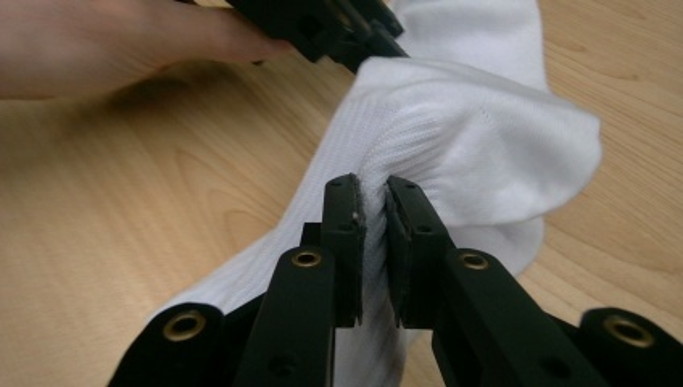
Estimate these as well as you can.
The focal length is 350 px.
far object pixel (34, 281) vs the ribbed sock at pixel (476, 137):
pixel (34, 281)
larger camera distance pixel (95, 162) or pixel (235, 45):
pixel (95, 162)
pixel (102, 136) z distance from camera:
18.3 centimeters
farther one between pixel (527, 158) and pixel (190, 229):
pixel (190, 229)
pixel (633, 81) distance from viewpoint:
20.2 centimeters
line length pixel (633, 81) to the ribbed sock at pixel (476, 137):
15.7 centimeters
